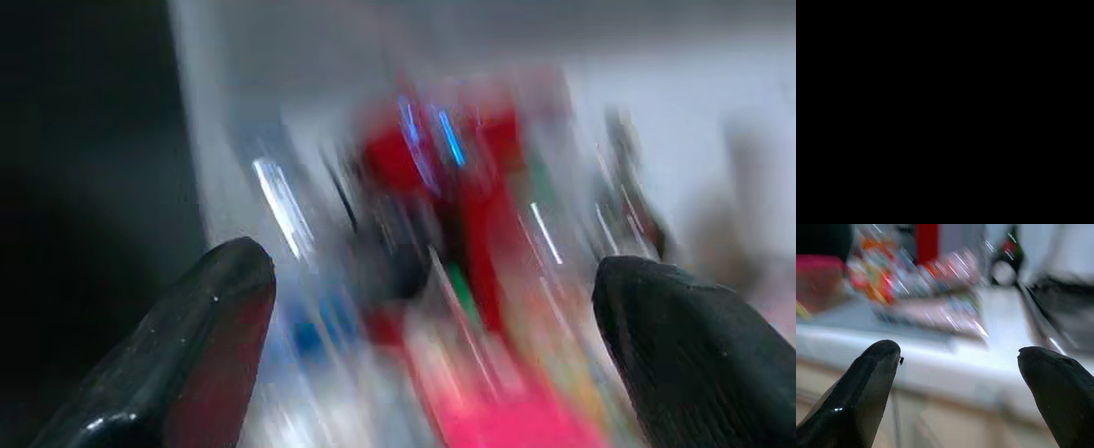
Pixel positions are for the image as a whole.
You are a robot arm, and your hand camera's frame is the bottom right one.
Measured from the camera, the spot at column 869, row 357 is 2.9 inches away.
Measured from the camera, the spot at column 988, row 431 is 6.5 inches away.
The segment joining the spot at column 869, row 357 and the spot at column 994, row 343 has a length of 5.5 inches.
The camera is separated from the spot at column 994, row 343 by 7.4 inches.
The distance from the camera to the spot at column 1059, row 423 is 2.9 inches.
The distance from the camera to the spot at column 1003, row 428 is 6.3 inches.
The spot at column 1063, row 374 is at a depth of 2.7 inches.
